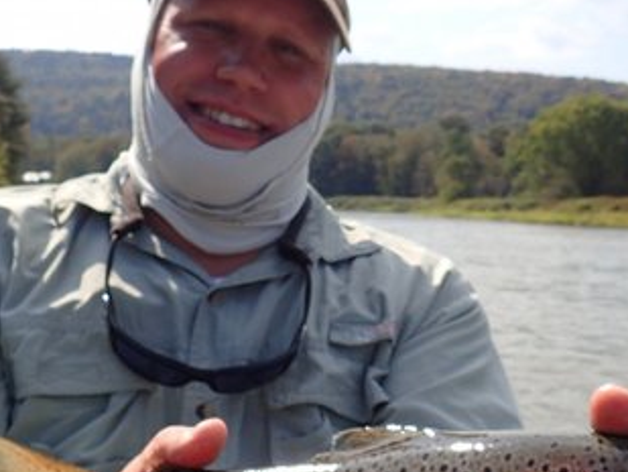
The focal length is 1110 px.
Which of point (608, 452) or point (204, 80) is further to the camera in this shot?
point (204, 80)

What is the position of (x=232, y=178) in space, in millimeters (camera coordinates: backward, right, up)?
(-3001, -218, 155)

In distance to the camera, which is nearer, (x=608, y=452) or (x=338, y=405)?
(x=608, y=452)

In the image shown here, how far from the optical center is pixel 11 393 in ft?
8.89

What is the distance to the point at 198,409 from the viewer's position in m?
2.73

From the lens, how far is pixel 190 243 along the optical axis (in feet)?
9.87

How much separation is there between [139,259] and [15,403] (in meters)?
0.48

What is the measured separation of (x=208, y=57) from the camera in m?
3.07

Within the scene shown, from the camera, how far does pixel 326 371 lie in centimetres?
283

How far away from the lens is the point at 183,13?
3076mm

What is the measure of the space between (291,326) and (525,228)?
7046 centimetres

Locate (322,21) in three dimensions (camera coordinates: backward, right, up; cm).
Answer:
(-312, 2, 60)

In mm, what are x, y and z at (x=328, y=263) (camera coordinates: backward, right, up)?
(-3026, 39, -75)

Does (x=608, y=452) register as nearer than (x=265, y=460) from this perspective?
Yes

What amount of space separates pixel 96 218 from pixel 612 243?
171 feet

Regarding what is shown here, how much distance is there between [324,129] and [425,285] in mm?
573

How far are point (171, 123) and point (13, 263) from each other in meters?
0.58

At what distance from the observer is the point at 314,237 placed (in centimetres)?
309

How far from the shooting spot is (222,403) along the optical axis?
2757 mm

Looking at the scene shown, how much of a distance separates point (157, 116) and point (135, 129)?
203 mm

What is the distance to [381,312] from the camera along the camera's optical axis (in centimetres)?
297
